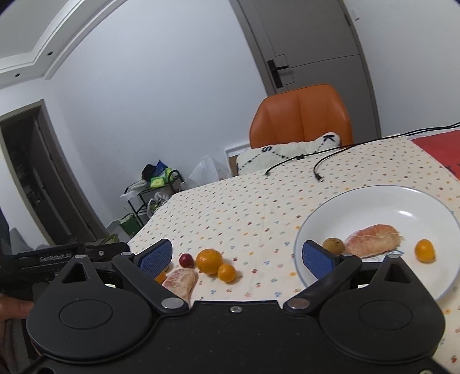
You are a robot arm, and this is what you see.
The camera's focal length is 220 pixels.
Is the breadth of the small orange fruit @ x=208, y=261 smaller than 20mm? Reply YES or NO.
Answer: NO
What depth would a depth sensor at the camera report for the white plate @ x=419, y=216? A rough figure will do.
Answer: ~205mm
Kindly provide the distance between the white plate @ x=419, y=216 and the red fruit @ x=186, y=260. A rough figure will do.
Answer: ~347mm
